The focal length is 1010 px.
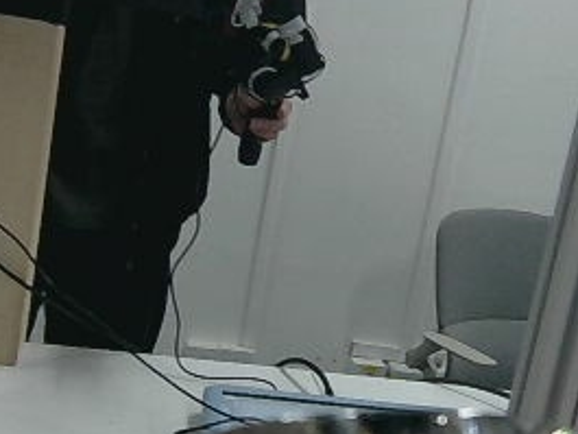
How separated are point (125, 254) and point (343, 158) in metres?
1.18

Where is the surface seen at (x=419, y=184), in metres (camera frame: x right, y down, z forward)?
(0.344, -0.086, 2.664)

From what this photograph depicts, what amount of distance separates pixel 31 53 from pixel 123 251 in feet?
1.53

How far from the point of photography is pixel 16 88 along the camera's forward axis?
112.4 cm

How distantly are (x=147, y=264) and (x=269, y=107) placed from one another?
0.41 meters

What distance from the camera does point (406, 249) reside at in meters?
2.68

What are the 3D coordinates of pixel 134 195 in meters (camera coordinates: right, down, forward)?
(-0.225, -0.031, 1.477)

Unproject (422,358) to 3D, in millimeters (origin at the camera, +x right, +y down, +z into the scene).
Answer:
(282, 301, 2141)

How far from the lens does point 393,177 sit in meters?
2.65

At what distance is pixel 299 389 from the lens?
1241 millimetres

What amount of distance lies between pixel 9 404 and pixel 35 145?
28.8 centimetres

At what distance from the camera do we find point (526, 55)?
2.65m

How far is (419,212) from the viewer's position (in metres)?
2.67

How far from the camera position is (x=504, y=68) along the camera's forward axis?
8.679 ft

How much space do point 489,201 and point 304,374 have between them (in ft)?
4.99

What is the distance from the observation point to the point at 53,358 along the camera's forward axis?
121.9cm

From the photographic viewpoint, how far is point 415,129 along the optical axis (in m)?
2.64
